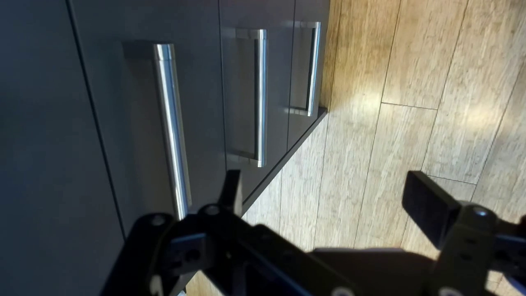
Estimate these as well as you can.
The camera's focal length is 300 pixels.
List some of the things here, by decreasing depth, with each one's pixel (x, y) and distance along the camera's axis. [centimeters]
- dark gray cabinet: [311, 17], 57.5 cm
- dark gray cabinet: [257, 35], 33.0 cm
- dark gray cabinet: [128, 98], 21.9 cm
- dark gray cabinet: [61, 231], 19.3 cm

